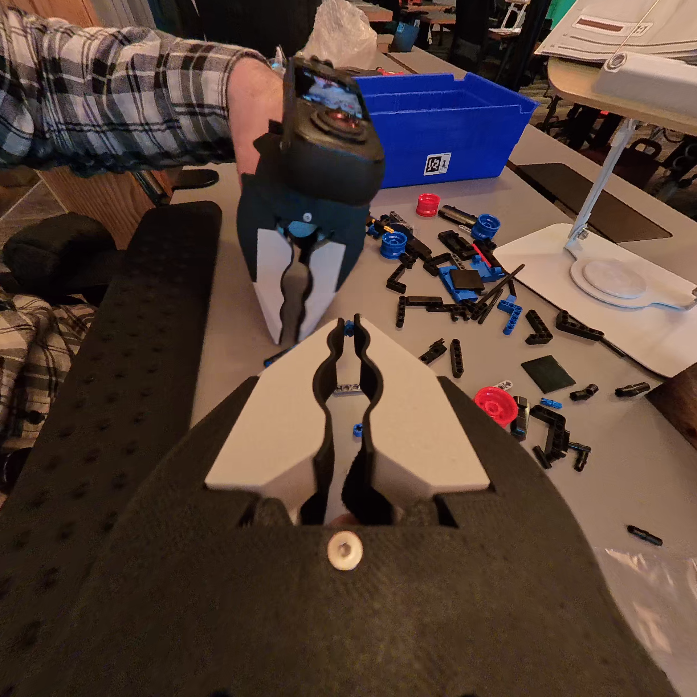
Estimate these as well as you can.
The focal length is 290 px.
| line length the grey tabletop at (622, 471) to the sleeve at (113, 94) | 49.0 centimeters |
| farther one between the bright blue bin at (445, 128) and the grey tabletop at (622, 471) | The bright blue bin |
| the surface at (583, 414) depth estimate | 23.7 centimeters |
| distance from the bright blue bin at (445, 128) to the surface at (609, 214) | 27.7 centimeters |
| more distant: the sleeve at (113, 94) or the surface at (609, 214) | The surface at (609, 214) |
